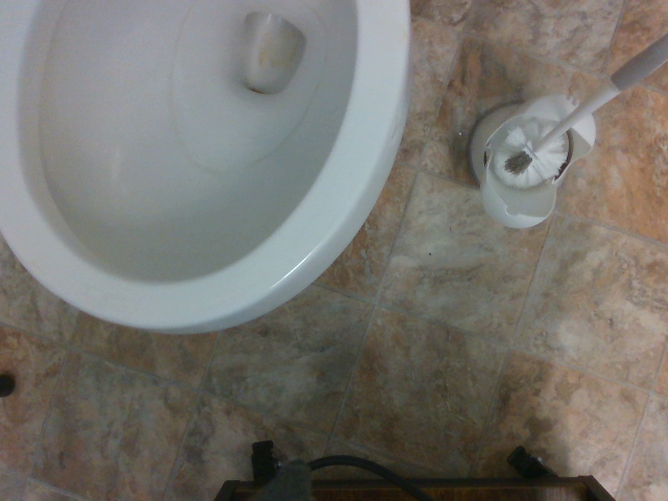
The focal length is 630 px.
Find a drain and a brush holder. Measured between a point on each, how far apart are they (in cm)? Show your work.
Drain: at (273, 47), depth: about 78.8 cm
Brush holder: at (522, 168), depth: about 76.2 cm
Difference in the image plane: about 33.7 cm
Depth difference = 78.8 - 76.2 = 2.6 cm
Straight-line distance = sqrt(difference in the image plane^2 + depth difference^2) = sqrt(33.7^2 + 2.6^2) = 33.8 cm
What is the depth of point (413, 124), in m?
0.881
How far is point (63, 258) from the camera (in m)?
0.532
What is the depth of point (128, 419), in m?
0.885
